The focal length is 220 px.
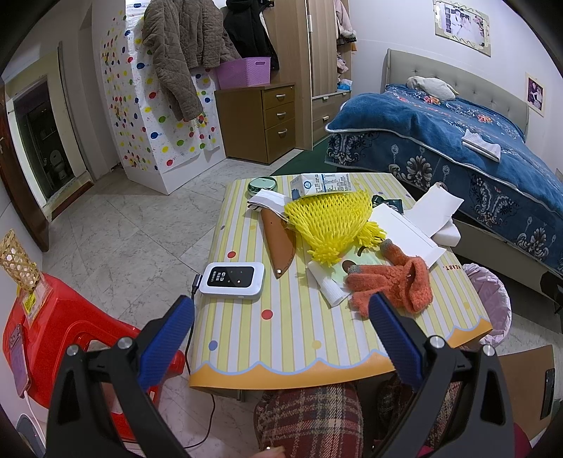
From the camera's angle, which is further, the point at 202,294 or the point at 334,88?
the point at 334,88

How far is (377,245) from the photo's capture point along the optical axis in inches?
14.00

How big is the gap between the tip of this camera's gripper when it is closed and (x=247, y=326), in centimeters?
16.6

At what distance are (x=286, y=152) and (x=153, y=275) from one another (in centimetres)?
134.1

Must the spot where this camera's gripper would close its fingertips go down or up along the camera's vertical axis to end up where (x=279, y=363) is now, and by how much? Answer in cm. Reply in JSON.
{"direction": "down", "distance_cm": 11.5}

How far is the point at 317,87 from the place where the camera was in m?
1.42

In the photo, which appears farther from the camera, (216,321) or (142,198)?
(142,198)

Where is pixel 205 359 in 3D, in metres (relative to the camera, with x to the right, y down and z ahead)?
(-0.097, 0.156, 0.236)

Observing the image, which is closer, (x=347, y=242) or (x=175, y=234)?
(x=347, y=242)

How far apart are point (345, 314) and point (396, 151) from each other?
56.9 cm

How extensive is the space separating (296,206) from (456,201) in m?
0.33

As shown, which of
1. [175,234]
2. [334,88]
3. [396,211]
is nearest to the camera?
[396,211]

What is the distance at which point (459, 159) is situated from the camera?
45.5 cm

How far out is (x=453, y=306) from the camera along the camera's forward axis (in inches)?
9.90

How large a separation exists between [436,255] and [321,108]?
5.694 feet

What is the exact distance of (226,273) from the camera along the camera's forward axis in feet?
1.03

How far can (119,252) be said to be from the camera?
39.66 inches

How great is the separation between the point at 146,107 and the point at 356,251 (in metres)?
1.39

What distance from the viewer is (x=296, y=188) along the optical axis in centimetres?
40.6

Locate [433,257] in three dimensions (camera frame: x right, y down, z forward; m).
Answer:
(0.257, 0.032, 0.299)

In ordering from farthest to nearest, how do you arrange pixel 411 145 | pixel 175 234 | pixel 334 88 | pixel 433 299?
pixel 334 88, pixel 175 234, pixel 411 145, pixel 433 299

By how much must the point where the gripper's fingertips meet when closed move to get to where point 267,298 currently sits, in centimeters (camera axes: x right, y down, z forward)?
(-1.9, 5.1, 16.8)

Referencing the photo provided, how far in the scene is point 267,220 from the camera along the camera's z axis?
0.39m

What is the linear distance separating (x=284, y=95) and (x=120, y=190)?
1.66 m

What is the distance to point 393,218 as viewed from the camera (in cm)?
37.7

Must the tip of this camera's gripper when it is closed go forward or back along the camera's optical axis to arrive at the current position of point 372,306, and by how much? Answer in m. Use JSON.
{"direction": "back", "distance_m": 0.026}

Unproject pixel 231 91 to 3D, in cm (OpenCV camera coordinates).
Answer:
(-35.0, -104.1, 126.2)
